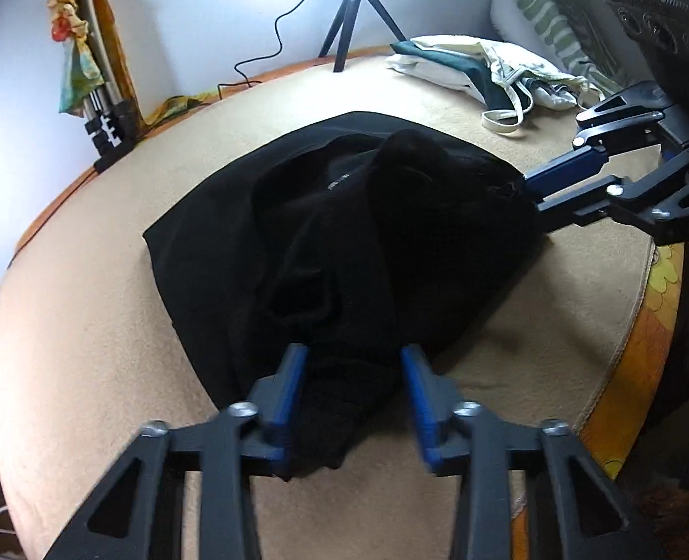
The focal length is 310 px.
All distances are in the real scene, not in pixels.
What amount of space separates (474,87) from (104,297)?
1.306 feet

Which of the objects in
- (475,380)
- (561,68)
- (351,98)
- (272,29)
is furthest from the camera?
(561,68)

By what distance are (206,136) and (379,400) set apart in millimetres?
312

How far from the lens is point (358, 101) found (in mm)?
288

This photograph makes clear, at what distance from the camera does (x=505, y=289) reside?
0.143 metres

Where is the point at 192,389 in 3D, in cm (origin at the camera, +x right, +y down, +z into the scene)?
(-7.5, 5.4, 12.9)

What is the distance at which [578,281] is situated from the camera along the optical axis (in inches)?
5.50

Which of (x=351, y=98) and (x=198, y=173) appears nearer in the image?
(x=198, y=173)

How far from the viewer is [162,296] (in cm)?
14.4

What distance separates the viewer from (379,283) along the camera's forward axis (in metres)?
0.117

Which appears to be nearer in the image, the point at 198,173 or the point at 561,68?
the point at 198,173

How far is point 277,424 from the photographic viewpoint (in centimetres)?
7.2

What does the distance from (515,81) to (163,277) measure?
1.188 ft

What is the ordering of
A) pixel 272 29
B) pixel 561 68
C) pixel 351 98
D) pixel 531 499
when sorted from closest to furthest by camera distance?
pixel 531 499, pixel 351 98, pixel 272 29, pixel 561 68

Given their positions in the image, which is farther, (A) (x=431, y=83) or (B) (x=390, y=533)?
(A) (x=431, y=83)

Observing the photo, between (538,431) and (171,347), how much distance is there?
16.8 centimetres

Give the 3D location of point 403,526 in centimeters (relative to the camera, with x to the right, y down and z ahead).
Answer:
(2.2, 9.7, 8.9)

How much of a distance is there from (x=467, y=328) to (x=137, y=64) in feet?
1.677

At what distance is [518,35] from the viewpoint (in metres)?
0.484

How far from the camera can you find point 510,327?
0.429ft

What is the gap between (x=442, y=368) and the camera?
0.125 meters

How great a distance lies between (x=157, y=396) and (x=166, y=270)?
7.0cm

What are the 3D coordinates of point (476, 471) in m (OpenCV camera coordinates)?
(0.029, 0.043, 0.054)
